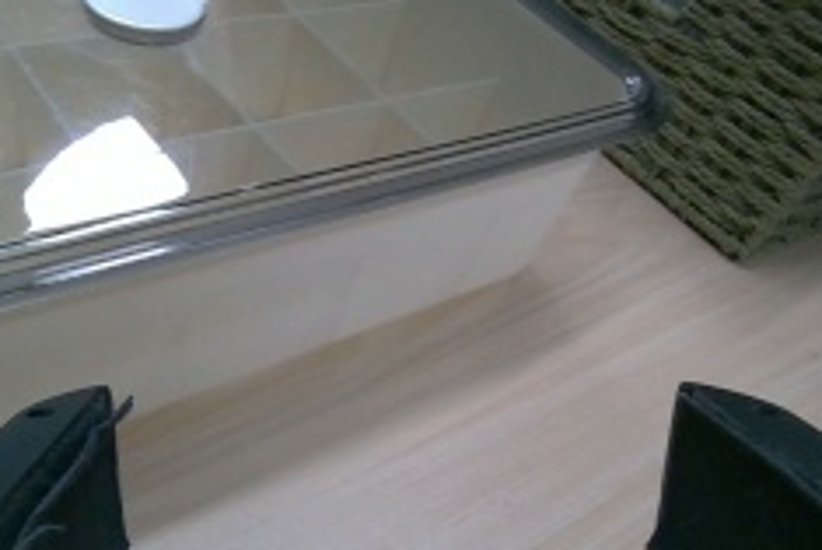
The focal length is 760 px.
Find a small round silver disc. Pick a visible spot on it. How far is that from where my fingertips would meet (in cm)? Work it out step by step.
Where the fingertips would meet: at (383, 432), depth ≈ 11.4 cm
Small round silver disc: at (145, 1), depth ≈ 22.1 cm
Ahead = object depth - fingertip depth = 22.1 - 11.4 = 10.7 cm
Right of the fingertips ≈ -6.1 cm
Down from the fingertips ≈ -11.9 cm
Total distance = √(ahead² + right² + down²) = √(10.7² + (-6.1)² + (-11.9)²) = 17.1 cm
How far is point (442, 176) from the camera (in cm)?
20.0
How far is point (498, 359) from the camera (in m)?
0.275
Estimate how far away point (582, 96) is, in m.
0.256
